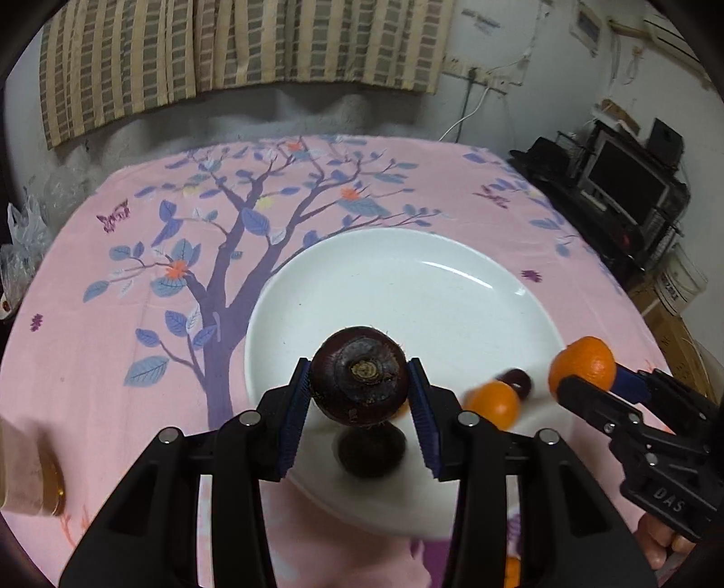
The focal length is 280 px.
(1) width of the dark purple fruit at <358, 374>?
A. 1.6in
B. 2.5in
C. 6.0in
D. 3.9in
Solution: A.
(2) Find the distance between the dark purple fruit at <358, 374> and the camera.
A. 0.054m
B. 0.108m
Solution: B.
